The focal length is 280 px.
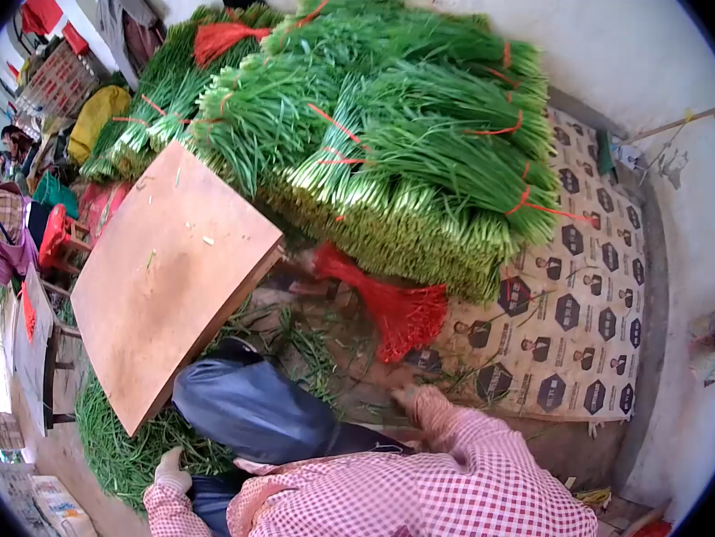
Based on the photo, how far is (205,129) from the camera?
2.183 ft

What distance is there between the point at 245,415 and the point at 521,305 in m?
0.814

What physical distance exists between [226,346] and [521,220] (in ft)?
3.467

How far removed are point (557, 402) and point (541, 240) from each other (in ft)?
1.980

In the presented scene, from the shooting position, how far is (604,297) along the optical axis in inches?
29.19

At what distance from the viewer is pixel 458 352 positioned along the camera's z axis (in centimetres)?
74.9

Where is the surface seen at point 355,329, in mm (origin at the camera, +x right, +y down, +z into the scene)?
(-5, 179, 795)

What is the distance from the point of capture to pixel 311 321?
0.814m

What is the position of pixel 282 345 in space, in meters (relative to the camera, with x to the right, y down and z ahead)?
(-0.231, 0.237, 0.805)

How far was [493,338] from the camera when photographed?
0.751 meters

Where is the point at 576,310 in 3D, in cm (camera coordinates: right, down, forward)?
(77.6, 15.2, 73.4)

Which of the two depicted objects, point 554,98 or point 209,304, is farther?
point 554,98

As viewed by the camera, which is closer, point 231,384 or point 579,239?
point 231,384

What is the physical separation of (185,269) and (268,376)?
25.6 centimetres

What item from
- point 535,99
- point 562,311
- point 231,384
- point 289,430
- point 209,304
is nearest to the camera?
point 289,430

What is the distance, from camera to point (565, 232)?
0.804 m

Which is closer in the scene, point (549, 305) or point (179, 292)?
point (179, 292)

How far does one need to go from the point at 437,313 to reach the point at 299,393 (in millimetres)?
432

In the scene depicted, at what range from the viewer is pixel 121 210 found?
20.61 inches

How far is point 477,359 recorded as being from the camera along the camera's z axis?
742mm

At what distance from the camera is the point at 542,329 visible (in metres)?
0.740

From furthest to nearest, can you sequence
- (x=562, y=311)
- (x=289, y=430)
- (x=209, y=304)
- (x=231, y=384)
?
(x=562, y=311) → (x=209, y=304) → (x=231, y=384) → (x=289, y=430)

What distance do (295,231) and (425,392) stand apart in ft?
1.982
